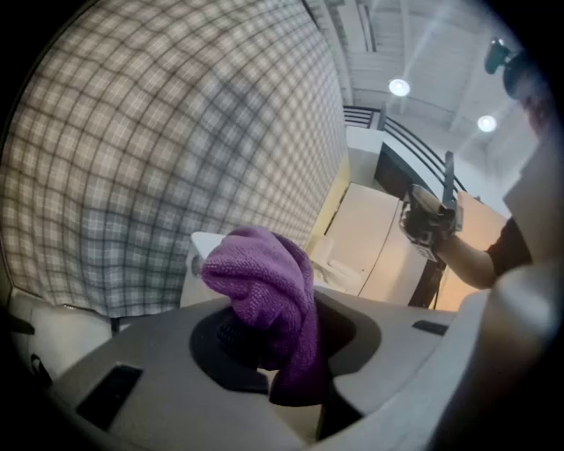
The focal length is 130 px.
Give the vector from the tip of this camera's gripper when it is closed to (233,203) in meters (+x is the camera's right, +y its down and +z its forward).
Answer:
(-0.204, -0.140, 0.389)

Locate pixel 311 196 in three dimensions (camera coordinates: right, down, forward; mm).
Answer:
(232, -238, 1090)

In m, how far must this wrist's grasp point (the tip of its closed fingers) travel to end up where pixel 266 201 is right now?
0.576

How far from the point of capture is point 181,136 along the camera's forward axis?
271 mm

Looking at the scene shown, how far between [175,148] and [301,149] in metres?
0.617

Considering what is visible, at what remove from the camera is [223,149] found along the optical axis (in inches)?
14.84

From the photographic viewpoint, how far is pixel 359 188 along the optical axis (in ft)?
7.572

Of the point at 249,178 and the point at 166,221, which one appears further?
the point at 249,178

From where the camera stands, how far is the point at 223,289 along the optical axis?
73 millimetres

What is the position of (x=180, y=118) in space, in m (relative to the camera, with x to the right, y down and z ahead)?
(-0.279, -0.288, 0.245)

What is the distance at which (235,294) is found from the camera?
0.073 meters

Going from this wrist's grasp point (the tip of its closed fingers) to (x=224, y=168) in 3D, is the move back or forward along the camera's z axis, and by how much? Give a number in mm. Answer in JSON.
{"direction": "forward", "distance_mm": 300}

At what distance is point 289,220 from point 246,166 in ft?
1.770

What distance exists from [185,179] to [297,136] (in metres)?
0.556

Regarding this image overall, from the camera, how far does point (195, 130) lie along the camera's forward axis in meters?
0.290

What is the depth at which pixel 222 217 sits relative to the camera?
19.10 inches

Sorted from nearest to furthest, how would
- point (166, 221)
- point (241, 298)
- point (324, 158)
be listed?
point (241, 298)
point (166, 221)
point (324, 158)

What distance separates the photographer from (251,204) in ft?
1.903

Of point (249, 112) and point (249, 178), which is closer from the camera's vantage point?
point (249, 112)

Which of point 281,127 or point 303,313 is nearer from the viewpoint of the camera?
point 303,313

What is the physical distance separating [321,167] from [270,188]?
604 mm

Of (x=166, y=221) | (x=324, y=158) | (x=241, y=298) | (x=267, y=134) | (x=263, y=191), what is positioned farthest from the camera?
(x=324, y=158)

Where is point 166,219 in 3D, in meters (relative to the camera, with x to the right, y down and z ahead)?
(-0.358, -0.016, 0.327)

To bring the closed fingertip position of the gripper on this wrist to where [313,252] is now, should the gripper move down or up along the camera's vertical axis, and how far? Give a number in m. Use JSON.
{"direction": "down", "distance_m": 0.276}

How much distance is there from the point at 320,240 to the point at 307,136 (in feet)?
3.913

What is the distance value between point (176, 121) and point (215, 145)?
13.5cm

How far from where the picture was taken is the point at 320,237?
1593 mm
